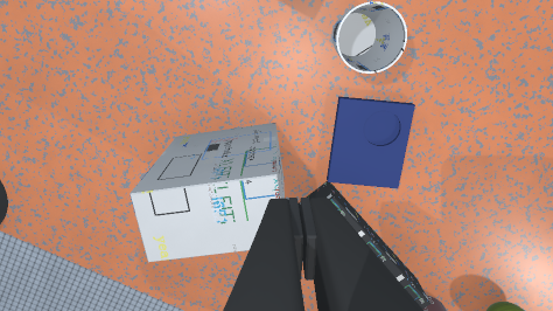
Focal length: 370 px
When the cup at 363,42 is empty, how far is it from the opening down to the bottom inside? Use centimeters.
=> 5.8 cm.
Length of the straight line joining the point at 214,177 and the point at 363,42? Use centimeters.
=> 17.7 cm.
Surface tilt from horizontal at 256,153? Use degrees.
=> 90°.
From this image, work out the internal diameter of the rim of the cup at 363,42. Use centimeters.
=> 4.7 cm.
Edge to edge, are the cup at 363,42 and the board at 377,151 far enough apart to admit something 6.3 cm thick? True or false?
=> False.
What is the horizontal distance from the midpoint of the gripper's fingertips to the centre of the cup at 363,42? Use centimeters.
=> 7.4 cm.
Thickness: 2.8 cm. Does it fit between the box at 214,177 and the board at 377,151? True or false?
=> True.
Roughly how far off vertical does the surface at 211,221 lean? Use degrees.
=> 90°.
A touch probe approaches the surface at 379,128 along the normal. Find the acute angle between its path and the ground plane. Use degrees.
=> 90°.
